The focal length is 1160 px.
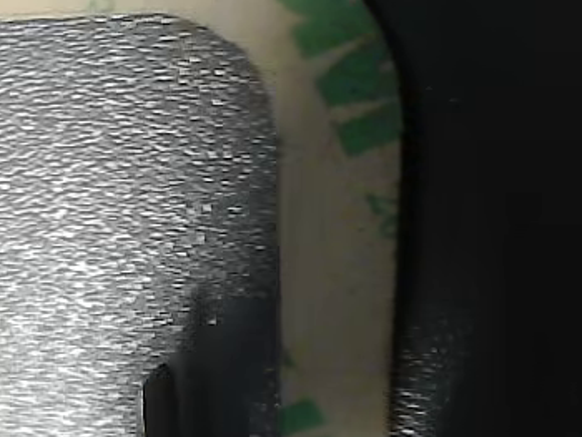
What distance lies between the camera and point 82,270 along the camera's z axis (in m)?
0.114

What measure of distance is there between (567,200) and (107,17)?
0.154ft

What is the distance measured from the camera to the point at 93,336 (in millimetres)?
117

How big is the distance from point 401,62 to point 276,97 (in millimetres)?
12

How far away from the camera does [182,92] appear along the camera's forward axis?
106mm

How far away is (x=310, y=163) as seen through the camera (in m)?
0.106

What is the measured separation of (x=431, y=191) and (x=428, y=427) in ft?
0.087

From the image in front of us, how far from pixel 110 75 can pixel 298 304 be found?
0.095 feet

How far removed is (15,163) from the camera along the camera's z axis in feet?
0.360

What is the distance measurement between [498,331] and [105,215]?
0.133ft

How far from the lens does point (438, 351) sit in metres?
0.115

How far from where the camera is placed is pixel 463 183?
0.108 metres

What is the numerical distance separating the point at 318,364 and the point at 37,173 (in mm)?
34

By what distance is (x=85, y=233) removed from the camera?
4.42 inches

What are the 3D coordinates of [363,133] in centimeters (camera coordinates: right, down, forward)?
(0.7, -0.8, 10.5)

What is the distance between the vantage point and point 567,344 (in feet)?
0.373

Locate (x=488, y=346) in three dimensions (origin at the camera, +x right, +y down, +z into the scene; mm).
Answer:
(20, 13, 114)

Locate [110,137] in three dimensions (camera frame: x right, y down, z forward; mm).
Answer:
(-17, -8, 108)
